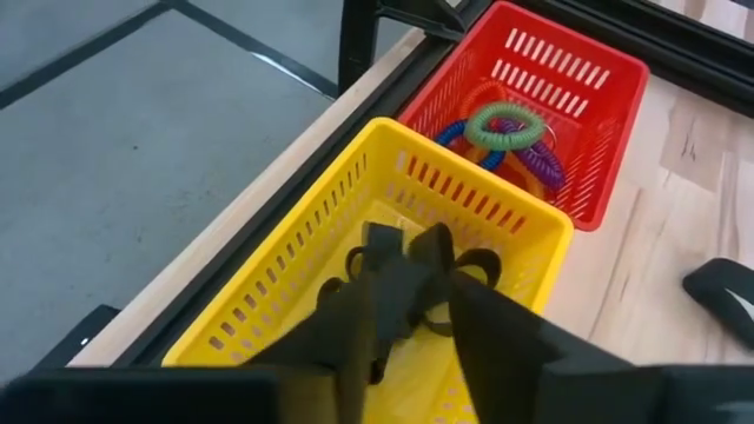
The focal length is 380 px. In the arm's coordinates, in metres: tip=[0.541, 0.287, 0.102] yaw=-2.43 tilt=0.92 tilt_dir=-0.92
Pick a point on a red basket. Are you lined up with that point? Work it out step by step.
Red basket: pixel (571, 78)
Spot straight below the gripper: (388, 348)
Gap right in the picture ≈ 0.136 m
Gap up in the picture ≈ 0.189 m
Picture right, in the arm's axes = (cos(yaw), sin(yaw)) = (cos(-2.43), sin(-2.43)) = (-0.757, -0.653)
Picture up, in the arm's axes = (-sin(yaw), cos(yaw)) = (0.653, -0.757)
Move = gap right × picture right + gap up × picture up = 0.136 × (-0.757, -0.653) + 0.189 × (0.653, -0.757) = (0.020, -0.232) m
Target = tip + move = (0.541, 0.287) + (0.020, -0.232) = (0.561, 0.055) m
Length of the move = √(0.020² + (-0.232)²) = 0.233 m
Lined up (within 0.02 m)? 0.233 ≥ 0.02, so no
